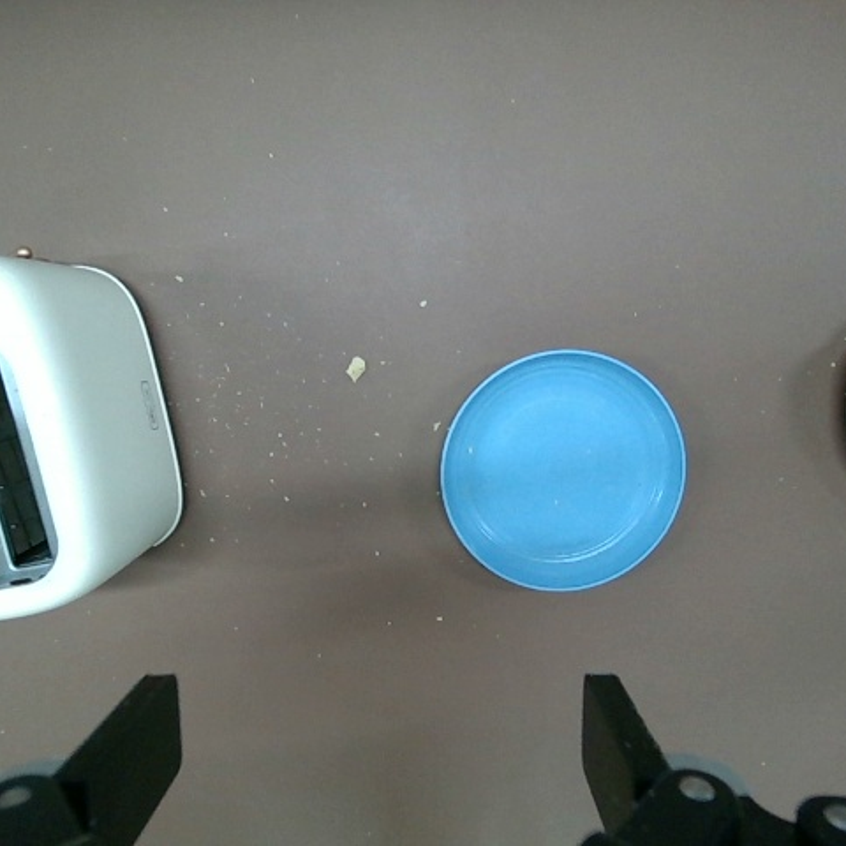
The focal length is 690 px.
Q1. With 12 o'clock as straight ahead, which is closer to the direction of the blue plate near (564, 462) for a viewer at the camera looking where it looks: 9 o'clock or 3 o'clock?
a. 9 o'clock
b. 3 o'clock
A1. b

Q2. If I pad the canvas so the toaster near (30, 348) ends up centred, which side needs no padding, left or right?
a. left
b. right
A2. b

